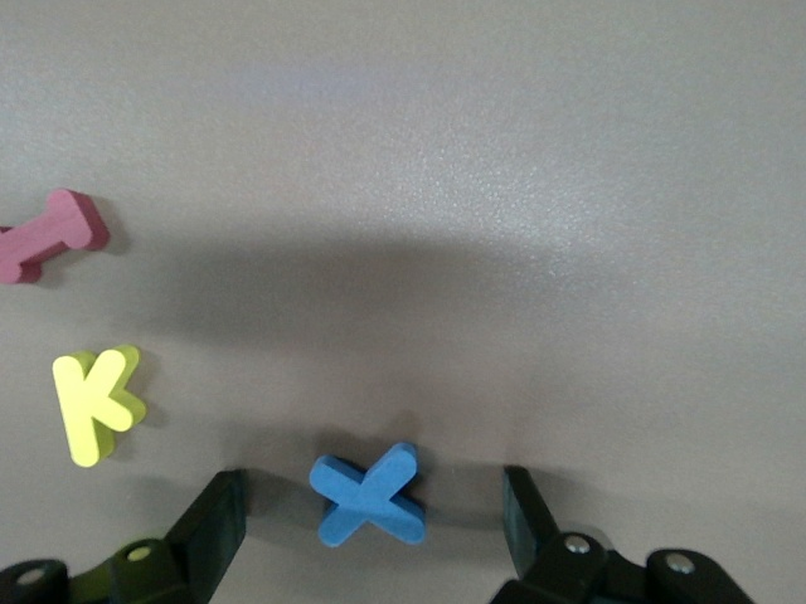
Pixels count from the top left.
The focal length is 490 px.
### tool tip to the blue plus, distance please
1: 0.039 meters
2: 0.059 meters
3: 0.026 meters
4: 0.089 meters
3

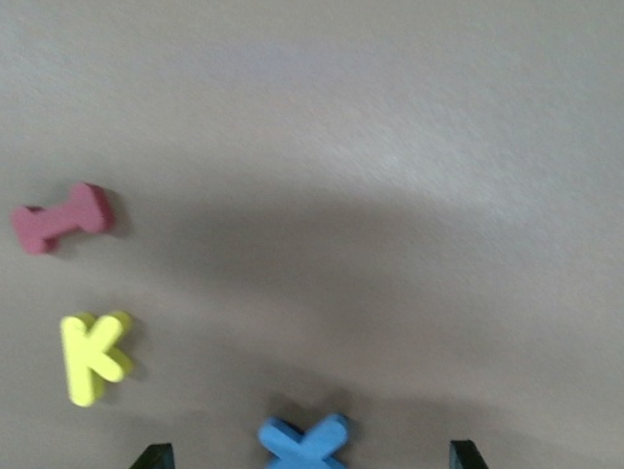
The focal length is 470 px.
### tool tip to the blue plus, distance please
0.005 meters

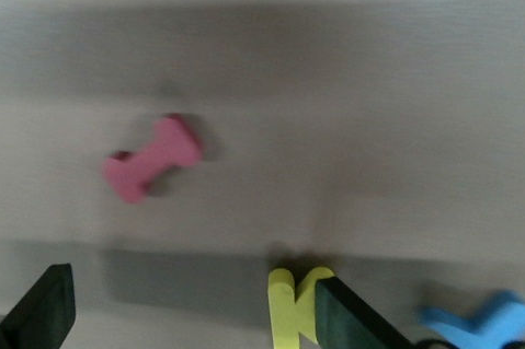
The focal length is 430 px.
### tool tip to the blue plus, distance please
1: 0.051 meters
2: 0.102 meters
2

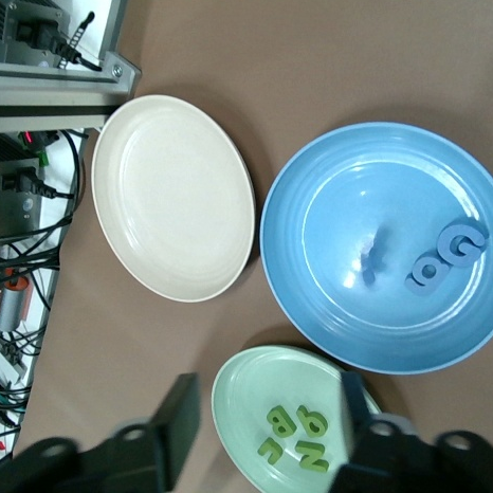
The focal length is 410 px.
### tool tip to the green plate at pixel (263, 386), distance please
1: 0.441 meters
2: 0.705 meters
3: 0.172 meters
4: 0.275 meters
4

